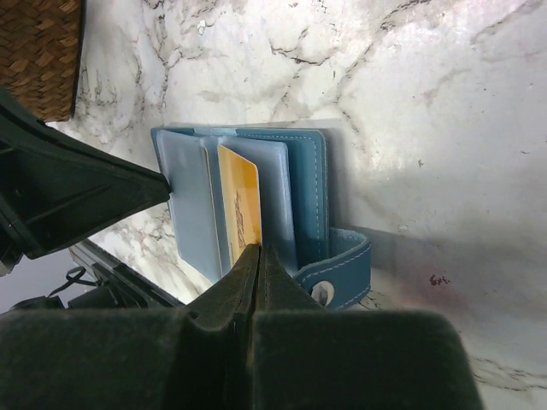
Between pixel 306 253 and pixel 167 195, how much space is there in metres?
0.116

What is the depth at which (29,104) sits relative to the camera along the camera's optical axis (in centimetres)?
30.9

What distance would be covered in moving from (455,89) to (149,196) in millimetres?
181

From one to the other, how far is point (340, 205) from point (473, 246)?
0.052m

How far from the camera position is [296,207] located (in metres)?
0.144

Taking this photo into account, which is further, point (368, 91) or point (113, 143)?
point (113, 143)

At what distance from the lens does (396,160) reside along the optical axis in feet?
0.384

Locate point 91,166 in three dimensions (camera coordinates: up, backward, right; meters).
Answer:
(0.023, -0.190, -0.105)

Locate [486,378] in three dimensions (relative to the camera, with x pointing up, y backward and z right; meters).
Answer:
(-0.063, -0.122, 0.077)

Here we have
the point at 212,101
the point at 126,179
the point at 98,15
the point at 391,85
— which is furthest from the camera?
the point at 98,15

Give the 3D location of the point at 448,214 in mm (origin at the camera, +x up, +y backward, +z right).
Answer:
(-3, -111, 57)

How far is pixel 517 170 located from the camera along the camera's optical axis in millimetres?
92

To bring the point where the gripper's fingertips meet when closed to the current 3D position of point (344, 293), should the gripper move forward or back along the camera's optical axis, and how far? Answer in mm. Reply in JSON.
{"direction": "back", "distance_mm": 26}

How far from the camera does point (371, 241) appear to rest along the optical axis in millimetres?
137

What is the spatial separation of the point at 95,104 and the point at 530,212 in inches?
13.03

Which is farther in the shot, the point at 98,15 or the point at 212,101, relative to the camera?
the point at 98,15

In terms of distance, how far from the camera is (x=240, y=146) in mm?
156

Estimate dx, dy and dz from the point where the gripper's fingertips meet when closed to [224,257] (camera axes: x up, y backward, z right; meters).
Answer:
(-0.010, -0.049, -0.024)

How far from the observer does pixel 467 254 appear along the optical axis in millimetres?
111

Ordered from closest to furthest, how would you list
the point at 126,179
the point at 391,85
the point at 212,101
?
the point at 391,85 → the point at 212,101 → the point at 126,179

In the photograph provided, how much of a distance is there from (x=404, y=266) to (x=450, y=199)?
3.4 centimetres

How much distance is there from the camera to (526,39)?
0.082 metres

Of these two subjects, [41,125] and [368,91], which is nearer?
[368,91]

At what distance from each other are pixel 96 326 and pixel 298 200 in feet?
0.372

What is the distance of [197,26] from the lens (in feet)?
0.545

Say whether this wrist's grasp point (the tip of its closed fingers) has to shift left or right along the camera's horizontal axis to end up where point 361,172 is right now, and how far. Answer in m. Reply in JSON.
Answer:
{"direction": "right", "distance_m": 0.039}

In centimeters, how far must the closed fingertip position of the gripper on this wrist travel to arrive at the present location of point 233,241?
3.0
